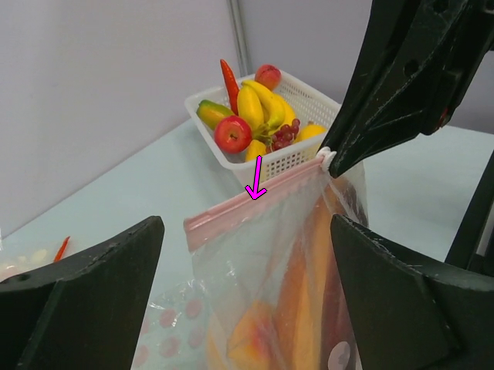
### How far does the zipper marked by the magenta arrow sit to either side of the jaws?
Right by 5mm

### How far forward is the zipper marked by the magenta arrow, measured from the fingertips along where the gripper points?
26mm

